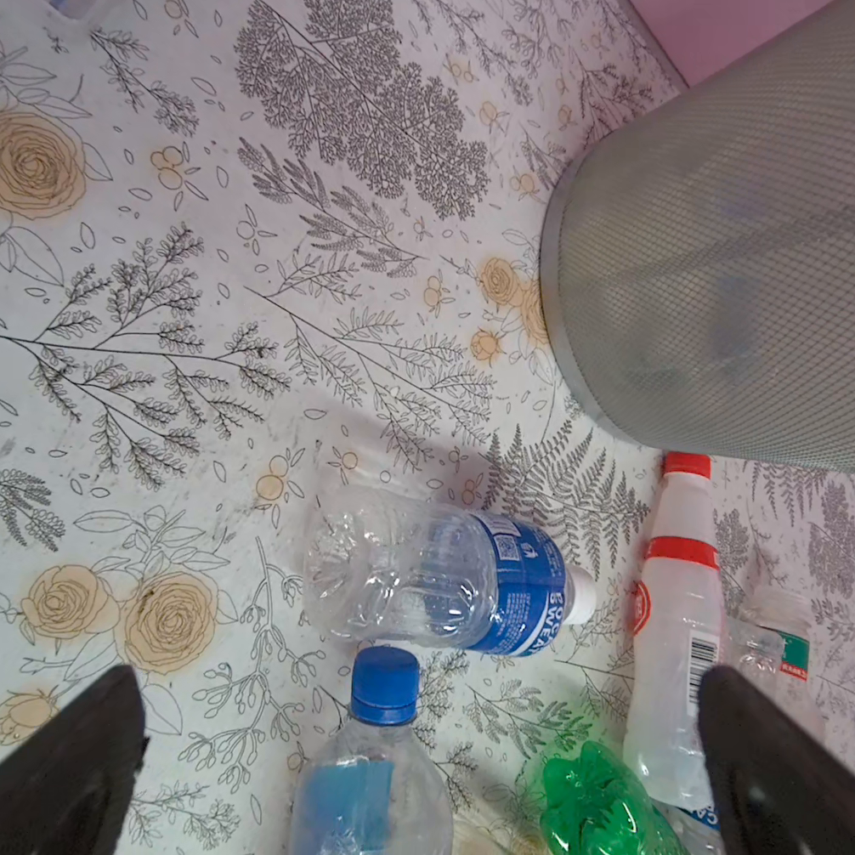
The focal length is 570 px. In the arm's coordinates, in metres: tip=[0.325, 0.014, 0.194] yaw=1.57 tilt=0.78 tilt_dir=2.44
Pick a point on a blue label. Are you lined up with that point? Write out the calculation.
Blue label: pixel (530, 563)
Where the gripper would land if lowered vertically: (188, 538)
Gap right in the image ≈ 0.145 m
Gap up in the image ≈ -0.017 m
Image right, in the arm's axes = (cos(yaw), sin(yaw)) = (cos(1.57), sin(1.57)) = (0.001, 1.000)
Image up, in the arm's axes = (-sin(yaw), cos(yaw)) = (-1.000, 0.001)
Move = gap right * image right + gap up * image up = 0.145 * (0.001, 1.000) + (-0.017) * (-1.000, 0.001) = (0.017, 0.145) m
New position = tip + move = (0.325, 0.014) + (0.017, 0.145) = (0.342, 0.159) m
Distance to move = sqrt(0.017^2 + 0.145^2) = 0.146 m
Lined up (within 0.02 m)? 0.146 >= 0.02, so no
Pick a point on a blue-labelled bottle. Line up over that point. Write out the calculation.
Blue-labelled bottle: pixel (423, 573)
Where the gripper would land if lowered vertically: (188, 538)
Gap right in the image ≈ 0.083 m
Gap up in the image ≈ -0.014 m
Image right, in the arm's axes = (cos(yaw), sin(yaw)) = (cos(1.57), sin(1.57)) = (0.001, 1.000)
Image up, in the arm's axes = (-sin(yaw), cos(yaw)) = (-1.000, 0.001)
Move = gap right * image right + gap up * image up = 0.083 * (0.001, 1.000) + (-0.014) * (-1.000, 0.001) = (0.014, 0.083) m
New position = tip + move = (0.325, 0.014) + (0.014, 0.083) = (0.339, 0.097) m
Distance to move = sqrt(0.014^2 + 0.083^2) = 0.084 m
Lined up already (within 0.02 m)? 0.084 >= 0.02, so no
